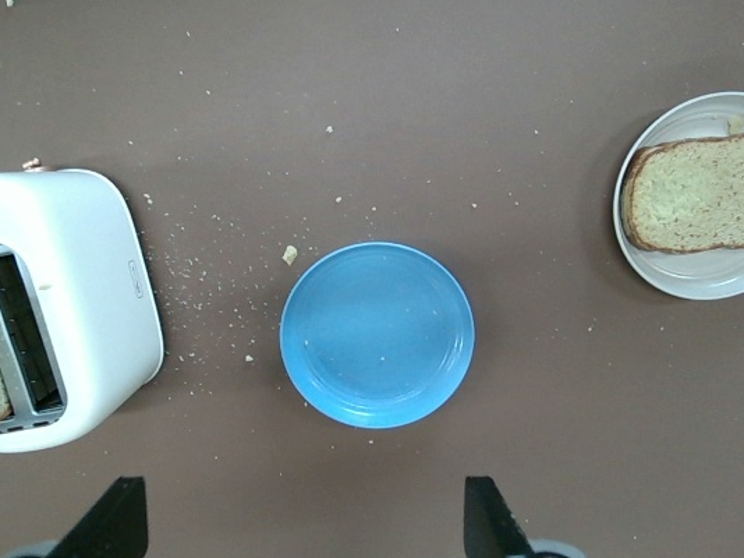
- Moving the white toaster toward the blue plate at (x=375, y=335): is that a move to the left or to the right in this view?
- right
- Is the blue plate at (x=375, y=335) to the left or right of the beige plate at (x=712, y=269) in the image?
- left
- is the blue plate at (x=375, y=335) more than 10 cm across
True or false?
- true
